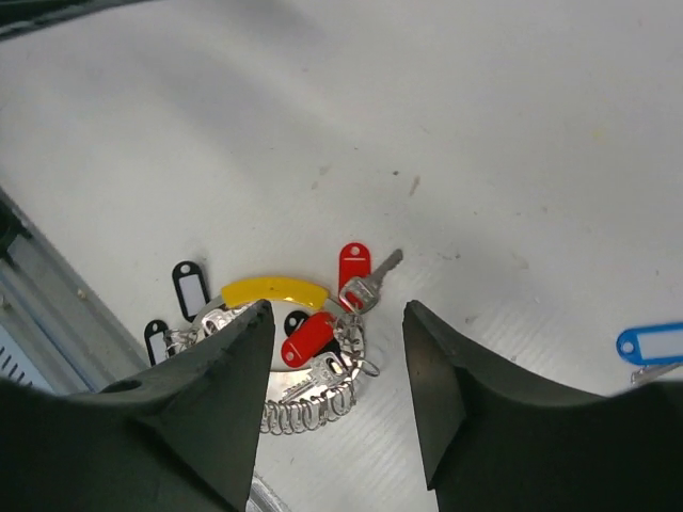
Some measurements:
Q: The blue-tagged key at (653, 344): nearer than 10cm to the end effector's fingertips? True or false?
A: False.
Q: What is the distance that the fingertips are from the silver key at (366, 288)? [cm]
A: 14.0
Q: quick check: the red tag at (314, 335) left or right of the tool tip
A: left
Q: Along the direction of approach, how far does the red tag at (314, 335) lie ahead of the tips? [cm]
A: 6.3
